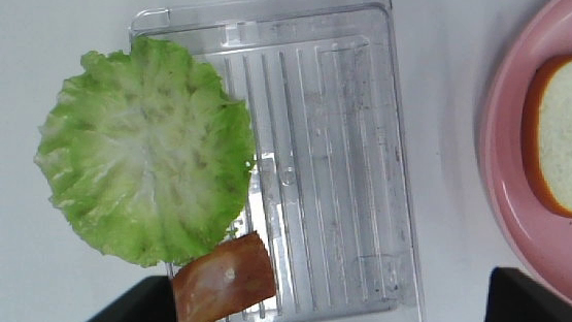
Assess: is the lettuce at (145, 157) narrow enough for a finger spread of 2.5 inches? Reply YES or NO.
NO

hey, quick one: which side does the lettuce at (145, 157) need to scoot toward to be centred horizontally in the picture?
right

